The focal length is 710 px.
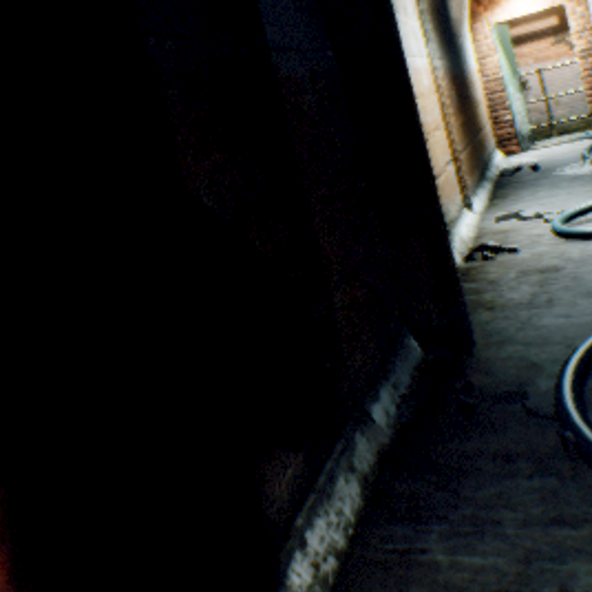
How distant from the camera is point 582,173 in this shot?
8.41 m

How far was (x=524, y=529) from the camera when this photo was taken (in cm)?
228

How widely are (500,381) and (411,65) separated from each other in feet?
10.5

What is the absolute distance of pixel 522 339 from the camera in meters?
3.76

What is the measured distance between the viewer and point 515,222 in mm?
6607

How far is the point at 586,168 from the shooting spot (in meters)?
8.51

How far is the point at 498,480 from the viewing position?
8.39 ft

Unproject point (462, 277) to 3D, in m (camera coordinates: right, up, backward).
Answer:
(1.10, 0.18, -5.15)

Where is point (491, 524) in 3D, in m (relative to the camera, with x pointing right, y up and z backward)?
(0.54, -0.64, -2.33)

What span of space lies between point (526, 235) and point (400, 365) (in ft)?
9.80

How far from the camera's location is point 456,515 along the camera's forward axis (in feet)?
7.89

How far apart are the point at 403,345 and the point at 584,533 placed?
4.84 ft

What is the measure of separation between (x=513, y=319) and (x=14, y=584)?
3774 mm

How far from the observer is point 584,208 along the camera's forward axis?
5947 mm

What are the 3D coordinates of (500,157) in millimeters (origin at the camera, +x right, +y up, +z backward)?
(3088, 2255, -11486)

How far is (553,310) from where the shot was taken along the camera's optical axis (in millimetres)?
4085
